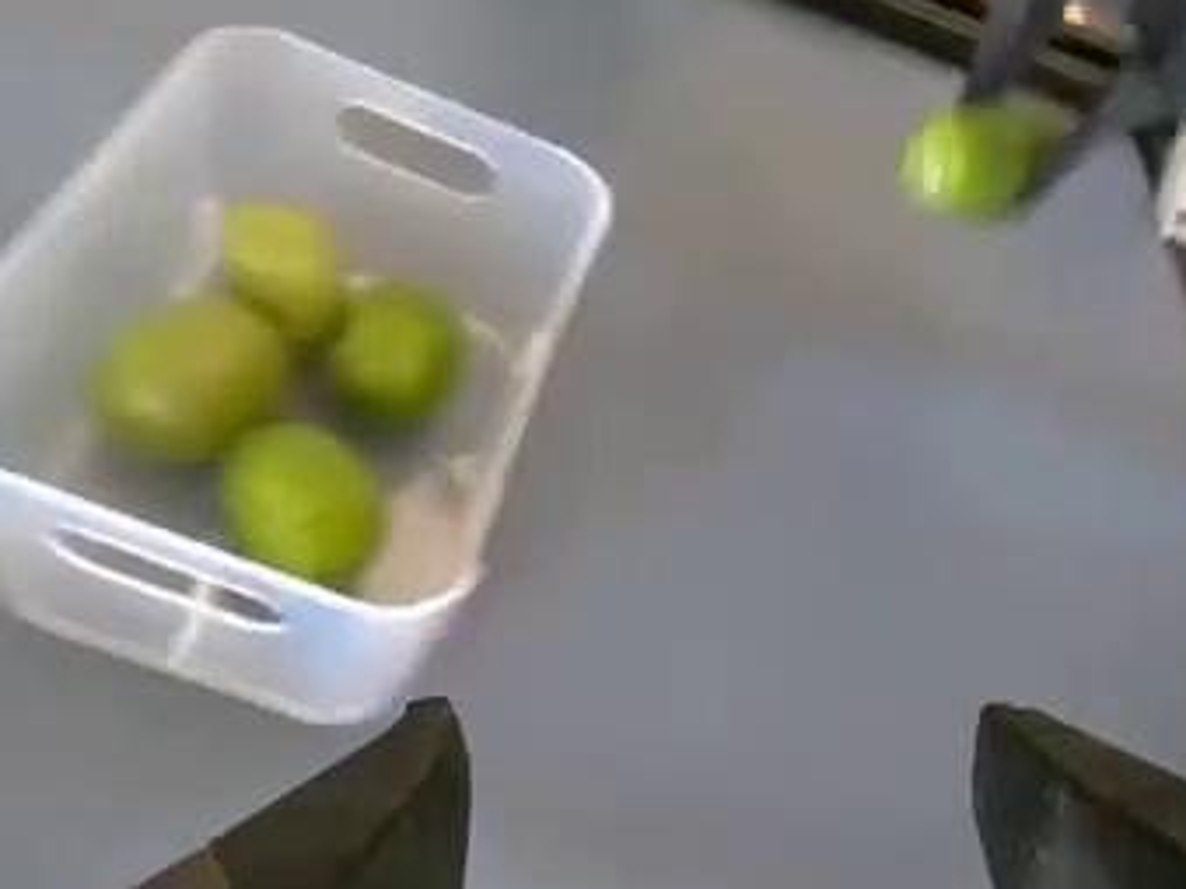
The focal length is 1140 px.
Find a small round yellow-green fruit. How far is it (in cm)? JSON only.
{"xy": [190, 372], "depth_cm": 33.2}
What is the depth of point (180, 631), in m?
0.299
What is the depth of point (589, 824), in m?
0.342
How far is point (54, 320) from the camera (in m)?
0.313
